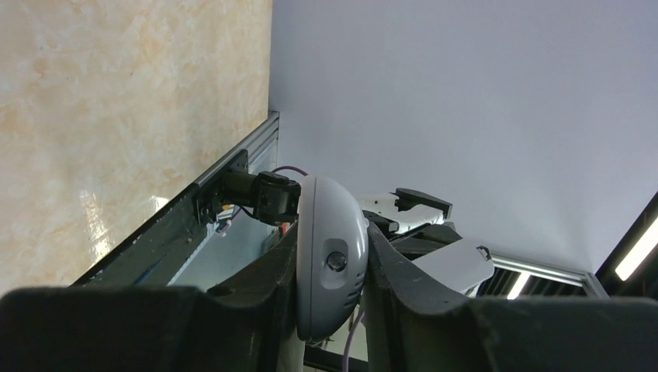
In this picture, how far from the camera is pixel (387, 96)? Tell me briefly.
Depth: 31.5 inches.
Looking at this photo, what's the depth of pixel (32, 58)? Tell me briefly.
Roughly 10.0 inches from the viewpoint.
Find the distance between pixel (422, 239) and pixel (292, 191). Tell me briefly.
Close to 13.8 inches.
How far is pixel (387, 96) to pixel (422, 177)? Tell me briefly.
Estimated: 9.2 inches.
